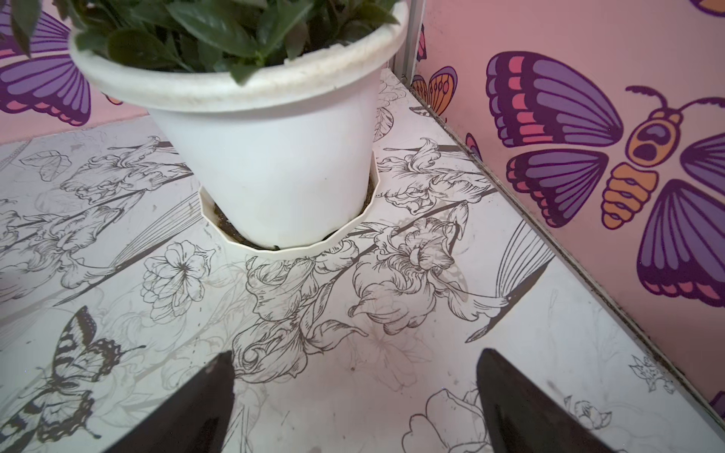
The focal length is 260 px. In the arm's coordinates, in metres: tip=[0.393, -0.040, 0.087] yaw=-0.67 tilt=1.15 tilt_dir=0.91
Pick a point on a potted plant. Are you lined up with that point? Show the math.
Potted plant: pixel (253, 77)
Going straight down, the gripper lands at: (358, 398)
Offset right in the picture ≈ -0.038 m
Offset up in the picture ≈ 0.072 m
Picture right, in the arm's axes = (cos(yaw), sin(yaw)) = (cos(-0.67), sin(-0.67)) = (0.784, -0.621)
Picture up, in the arm's axes = (-sin(yaw), cos(yaw)) = (0.621, 0.784)
Move = offset right · picture right + offset up · picture up = -0.038 · (0.784, -0.621) + 0.072 · (0.621, 0.784) = (0.015, 0.080) m
Target = tip + move = (0.393, -0.040) + (0.015, 0.080) = (0.408, 0.040) m
Length of the move = √(0.015² + 0.080²) = 0.081 m
Lined up (within 0.02 m)? 0.081 ≥ 0.02, so no
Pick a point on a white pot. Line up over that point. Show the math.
White pot: pixel (273, 140)
Going straight down, the gripper lands at: (358, 398)
Offset right in the picture ≈ -0.042 m
Offset up in the picture ≈ 0.083 m
Picture right, in the arm's axes = (cos(yaw), sin(yaw)) = (cos(-0.67), sin(-0.67)) = (0.784, -0.621)
Picture up, in the arm's axes = (-sin(yaw), cos(yaw)) = (0.621, 0.784)
Move = offset right · picture right + offset up · picture up = -0.042 · (0.784, -0.621) + 0.083 · (0.621, 0.784) = (0.019, 0.091) m
Target = tip + move = (0.393, -0.040) + (0.019, 0.091) = (0.412, 0.051) m
Length of the move = √(0.019² + 0.091²) = 0.093 m
Lined up before the move (within 0.02 m)? 0.093 ≥ 0.02, so no
